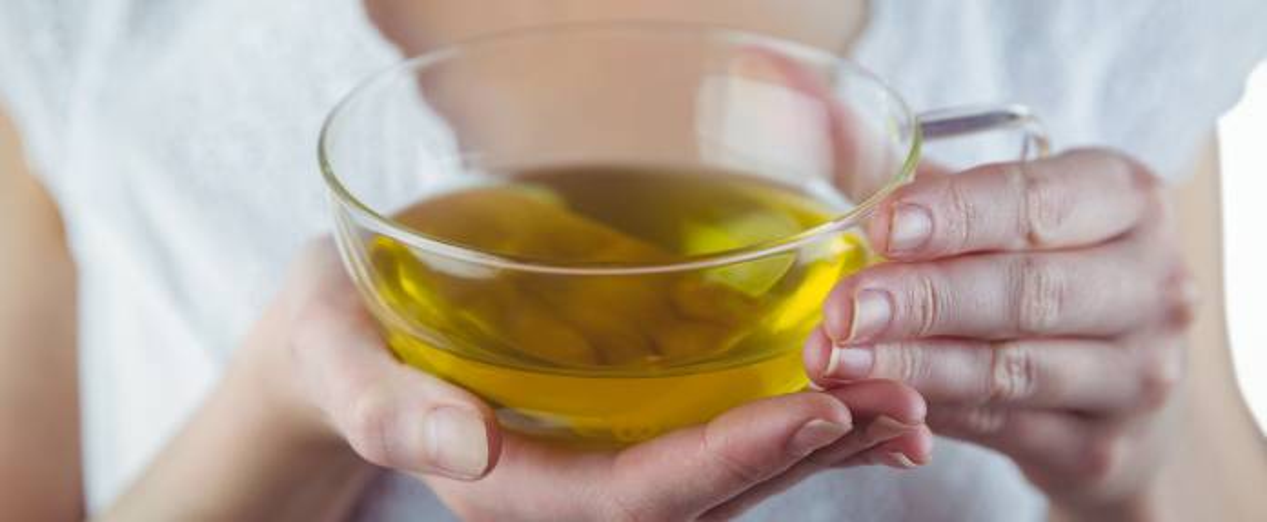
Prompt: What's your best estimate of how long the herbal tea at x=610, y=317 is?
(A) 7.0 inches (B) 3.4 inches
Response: B

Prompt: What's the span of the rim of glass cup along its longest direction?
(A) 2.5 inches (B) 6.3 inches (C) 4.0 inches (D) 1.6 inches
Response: C

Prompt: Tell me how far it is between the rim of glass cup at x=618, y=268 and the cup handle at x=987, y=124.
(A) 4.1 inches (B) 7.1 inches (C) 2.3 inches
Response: A

